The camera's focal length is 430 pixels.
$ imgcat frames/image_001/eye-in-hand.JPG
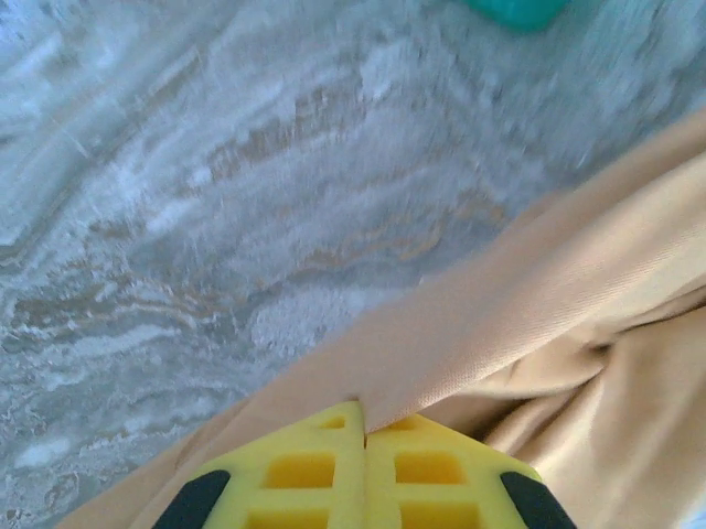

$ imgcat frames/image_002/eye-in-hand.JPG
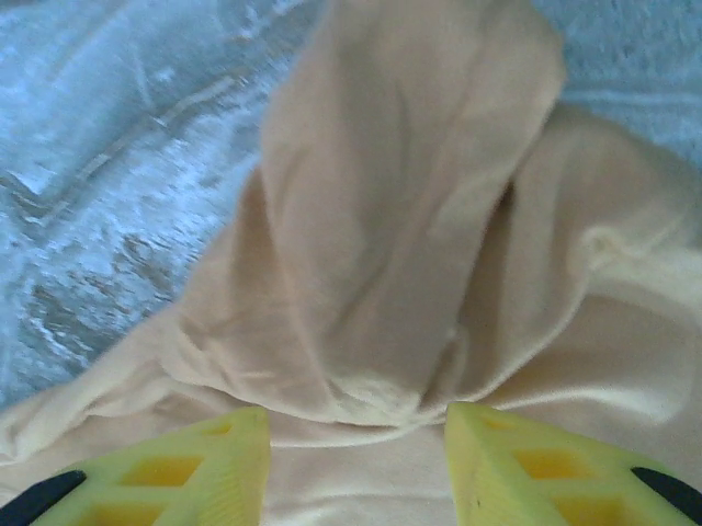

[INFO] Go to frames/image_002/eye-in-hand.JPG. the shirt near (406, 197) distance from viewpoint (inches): 4.6
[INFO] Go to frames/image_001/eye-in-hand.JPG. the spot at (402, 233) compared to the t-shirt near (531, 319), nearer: t-shirt near (531, 319)
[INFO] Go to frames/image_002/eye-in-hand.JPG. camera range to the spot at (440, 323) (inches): 4.5
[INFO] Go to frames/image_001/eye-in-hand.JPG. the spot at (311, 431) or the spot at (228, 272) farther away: spot at (228, 272)
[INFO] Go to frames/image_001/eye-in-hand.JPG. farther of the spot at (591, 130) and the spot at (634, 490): spot at (591, 130)
